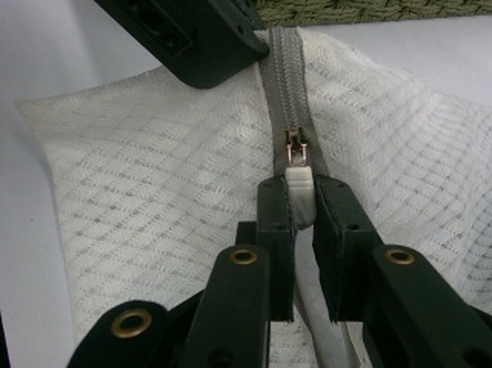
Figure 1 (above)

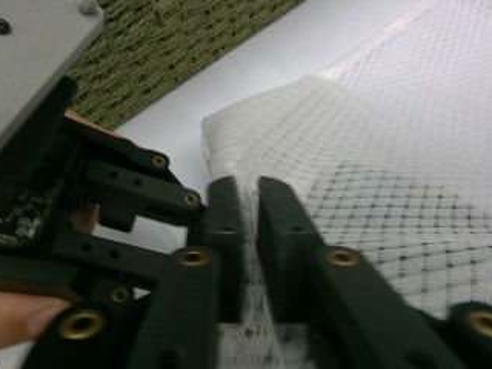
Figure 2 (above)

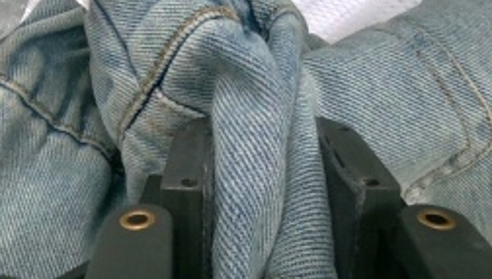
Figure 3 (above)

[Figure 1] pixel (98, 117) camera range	5.5 in.
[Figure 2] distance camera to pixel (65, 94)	3.2 in.
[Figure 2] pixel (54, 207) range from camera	3.8 in.
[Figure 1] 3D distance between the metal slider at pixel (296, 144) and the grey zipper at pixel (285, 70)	0.9 in.
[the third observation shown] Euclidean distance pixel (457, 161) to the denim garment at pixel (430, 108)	0.7 in.
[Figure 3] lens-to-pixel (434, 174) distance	4.3 in.
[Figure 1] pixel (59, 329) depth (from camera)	4.4 in.
